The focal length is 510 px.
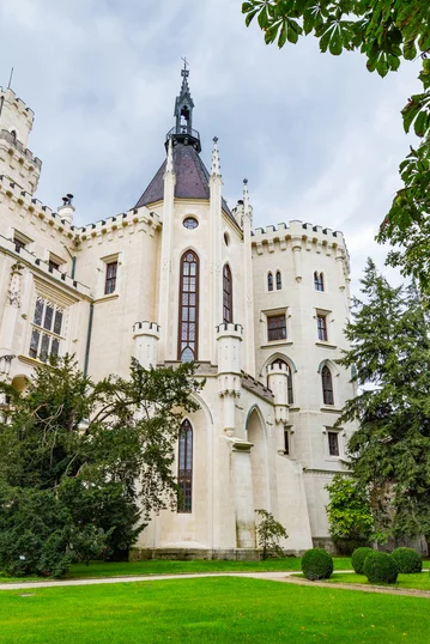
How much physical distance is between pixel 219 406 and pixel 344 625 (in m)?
17.5

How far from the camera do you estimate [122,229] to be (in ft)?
107

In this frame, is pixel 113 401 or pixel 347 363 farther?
pixel 347 363

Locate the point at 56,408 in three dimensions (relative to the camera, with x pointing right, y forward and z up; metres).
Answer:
(-5.19, 16.80, -2.85)

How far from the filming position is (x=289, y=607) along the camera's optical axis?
9.19 metres

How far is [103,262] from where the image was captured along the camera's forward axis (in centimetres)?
3344

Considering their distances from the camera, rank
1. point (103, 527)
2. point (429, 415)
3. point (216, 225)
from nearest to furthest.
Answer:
point (103, 527) → point (429, 415) → point (216, 225)

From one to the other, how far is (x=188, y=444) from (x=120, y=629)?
18.2 metres

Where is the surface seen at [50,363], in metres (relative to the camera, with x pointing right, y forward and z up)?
(-5.75, 17.96, -1.45)

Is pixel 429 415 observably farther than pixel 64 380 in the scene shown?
Yes

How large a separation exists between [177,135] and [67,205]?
1009 cm

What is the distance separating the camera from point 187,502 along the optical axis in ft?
78.5

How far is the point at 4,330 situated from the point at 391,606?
21289 millimetres

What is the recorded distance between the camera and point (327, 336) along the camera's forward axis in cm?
3623

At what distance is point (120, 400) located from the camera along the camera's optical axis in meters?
18.4

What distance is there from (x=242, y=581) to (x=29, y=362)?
16.8 meters

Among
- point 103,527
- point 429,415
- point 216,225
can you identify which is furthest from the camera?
point 216,225

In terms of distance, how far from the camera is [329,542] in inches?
1154

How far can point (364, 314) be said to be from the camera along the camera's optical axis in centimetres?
2987

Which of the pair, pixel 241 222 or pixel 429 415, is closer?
pixel 429 415

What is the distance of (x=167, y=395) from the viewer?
18265 mm

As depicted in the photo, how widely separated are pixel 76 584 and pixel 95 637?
6810 mm

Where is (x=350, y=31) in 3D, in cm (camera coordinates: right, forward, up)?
(104, 401, 223)
